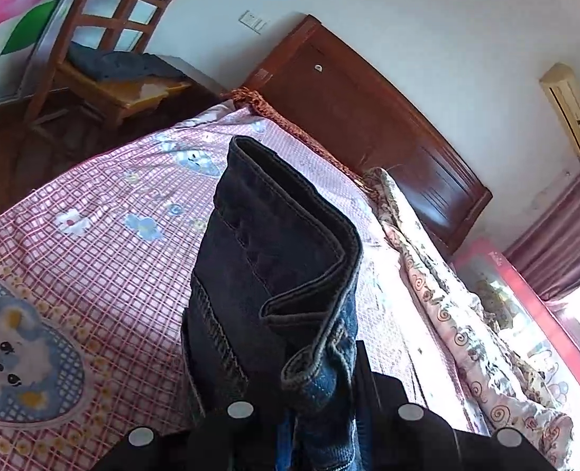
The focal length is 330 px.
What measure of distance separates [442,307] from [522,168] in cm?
178.8

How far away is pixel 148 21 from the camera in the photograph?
3.949ft

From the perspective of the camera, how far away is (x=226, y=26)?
63.33 inches

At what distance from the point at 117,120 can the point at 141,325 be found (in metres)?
0.74

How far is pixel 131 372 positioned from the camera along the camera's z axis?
0.25 metres

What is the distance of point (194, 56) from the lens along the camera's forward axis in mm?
1689

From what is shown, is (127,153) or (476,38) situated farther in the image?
(476,38)

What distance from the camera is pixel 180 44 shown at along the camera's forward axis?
164.5 cm

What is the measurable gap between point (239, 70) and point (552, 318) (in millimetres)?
2177

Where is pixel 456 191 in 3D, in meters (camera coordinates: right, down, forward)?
(1.134, -0.331, 2.024)

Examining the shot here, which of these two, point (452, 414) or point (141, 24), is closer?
point (452, 414)

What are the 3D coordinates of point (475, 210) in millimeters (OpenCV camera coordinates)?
(1317, -208, 2068)

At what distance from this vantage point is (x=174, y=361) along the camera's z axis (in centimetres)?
28.8

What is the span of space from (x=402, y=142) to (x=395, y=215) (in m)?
0.70

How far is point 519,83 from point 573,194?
1081mm

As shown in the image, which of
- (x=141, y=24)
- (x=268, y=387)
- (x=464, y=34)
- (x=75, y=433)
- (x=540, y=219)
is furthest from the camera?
(x=540, y=219)

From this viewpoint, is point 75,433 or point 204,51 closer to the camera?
point 75,433

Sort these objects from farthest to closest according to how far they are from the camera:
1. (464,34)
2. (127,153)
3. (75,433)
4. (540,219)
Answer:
1. (540,219)
2. (464,34)
3. (127,153)
4. (75,433)

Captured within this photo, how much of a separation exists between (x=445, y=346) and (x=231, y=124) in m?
1.02

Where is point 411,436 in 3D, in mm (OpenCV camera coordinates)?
(28, 47, 62)

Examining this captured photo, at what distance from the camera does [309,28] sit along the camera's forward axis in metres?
1.58

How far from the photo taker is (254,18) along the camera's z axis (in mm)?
1592

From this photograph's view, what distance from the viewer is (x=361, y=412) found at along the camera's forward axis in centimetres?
7.6
